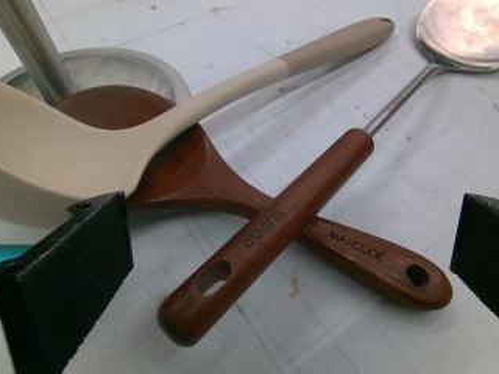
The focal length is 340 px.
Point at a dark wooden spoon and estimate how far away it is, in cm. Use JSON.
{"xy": [189, 181], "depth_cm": 16.3}
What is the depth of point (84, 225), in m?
0.075
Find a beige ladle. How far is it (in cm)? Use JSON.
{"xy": [27, 161], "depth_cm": 14.2}
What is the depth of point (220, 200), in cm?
15.9
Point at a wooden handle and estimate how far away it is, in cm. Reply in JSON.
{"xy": [198, 303], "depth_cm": 12.0}
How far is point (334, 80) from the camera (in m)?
0.242
